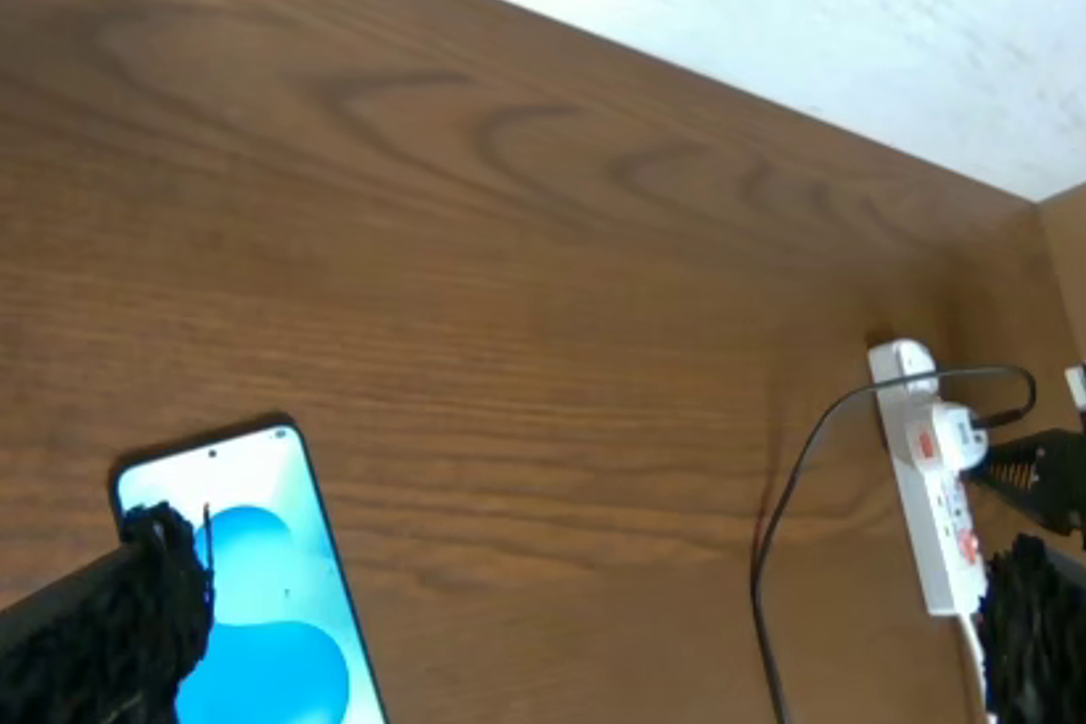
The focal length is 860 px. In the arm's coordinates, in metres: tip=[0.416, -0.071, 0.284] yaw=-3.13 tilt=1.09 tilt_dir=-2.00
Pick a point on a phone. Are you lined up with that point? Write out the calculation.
Phone: at (281, 698)
Where the gripper would land, going straight down: (63, 675)
Gap right in the picture ~ 0.075 m
Gap up in the picture ~ -0.005 m
Picture right, in the arm's axes = (cos(yaw), sin(yaw)) = (cos(-3.13), sin(-3.13)) = (-1.000, -0.012)
Picture up, in the arm's axes = (-sin(yaw), cos(yaw)) = (0.012, -1.000)
Move = gap right * picture right + gap up * picture up = 0.075 * (-1.000, -0.012) + (-0.005) * (0.012, -1.000) = (-0.075, 0.004) m
Target = tip + move = (0.416, -0.071) + (-0.075, 0.004) = (0.341, -0.067) m
Distance to move = sqrt((-0.075)**2 + 0.004**2) = 0.075 m
Lined up (within 0.02 m)? 0.075 >= 0.02, so no
